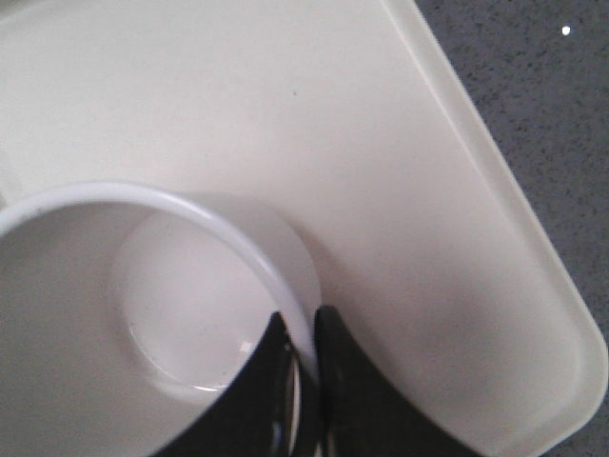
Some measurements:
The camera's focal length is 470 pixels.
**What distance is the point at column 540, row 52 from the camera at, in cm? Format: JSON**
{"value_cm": 24.2}

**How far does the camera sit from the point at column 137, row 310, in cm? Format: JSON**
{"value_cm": 17.9}

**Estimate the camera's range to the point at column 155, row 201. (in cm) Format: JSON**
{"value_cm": 10.1}

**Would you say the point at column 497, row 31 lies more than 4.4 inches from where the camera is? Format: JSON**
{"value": true}

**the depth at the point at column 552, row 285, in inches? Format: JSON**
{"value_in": 9.0}

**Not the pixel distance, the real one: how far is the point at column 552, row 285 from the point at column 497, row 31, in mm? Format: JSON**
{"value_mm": 129}

